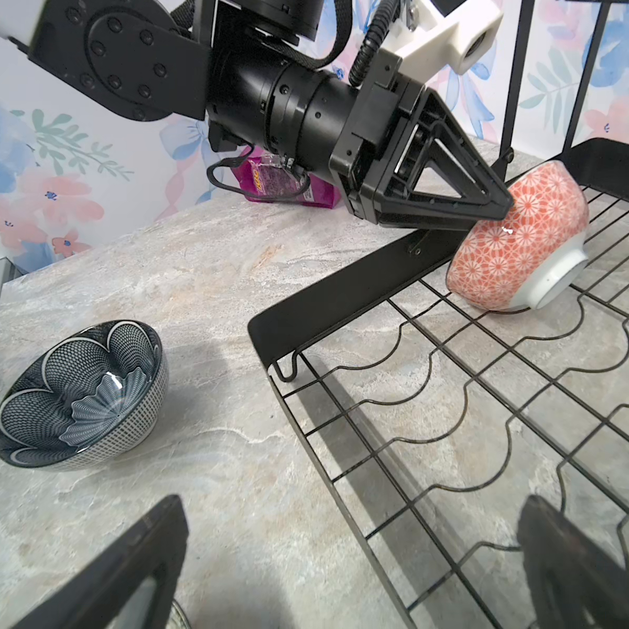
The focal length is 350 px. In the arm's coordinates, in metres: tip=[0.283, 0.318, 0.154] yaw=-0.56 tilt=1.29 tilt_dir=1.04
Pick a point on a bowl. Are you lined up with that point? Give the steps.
Bowl: pixel (518, 239)
Where the gripper would land if lowered vertically: (386, 619)
Error right in the picture ≈ 0.105 m
Error up in the picture ≈ 0.172 m
Picture right, in the arm's axes = (cos(yaw), sin(yaw)) = (cos(-0.56), sin(-0.56)) = (0.847, -0.531)
Picture up, in the arm's axes = (-sin(yaw), cos(yaw)) = (0.531, 0.847)
Move = error right × picture right + error up × picture up = 0.105 × (0.847, -0.531) + 0.172 × (0.531, 0.847) = (0.180, 0.090) m
New position = tip + move = (0.283, 0.318) + (0.180, 0.090) = (0.463, 0.408) m
Length of the move = √(0.180² + 0.090²) = 0.201 m
Lined up (within 0.02 m)? 0.201 ≥ 0.02, so no
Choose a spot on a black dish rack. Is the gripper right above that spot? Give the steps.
Black dish rack: pixel (337, 284)
Where the gripper would land if lowered vertically: (386, 619)
Error right in the picture ≈ -0.025 m
Error up in the picture ≈ 0.189 m
Picture right, in the arm's axes = (cos(yaw), sin(yaw)) = (cos(-0.56), sin(-0.56)) = (0.847, -0.531)
Picture up, in the arm's axes = (-sin(yaw), cos(yaw)) = (0.531, 0.847)
Move = error right × picture right + error up × picture up = -0.025 × (0.847, -0.531) + 0.189 × (0.531, 0.847) = (0.079, 0.173) m
New position = tip + move = (0.283, 0.318) + (0.079, 0.173) = (0.362, 0.491) m
Length of the move = √(0.079² + 0.173²) = 0.190 m
Lined up (within 0.02 m)? 0.190 ≥ 0.02, so no
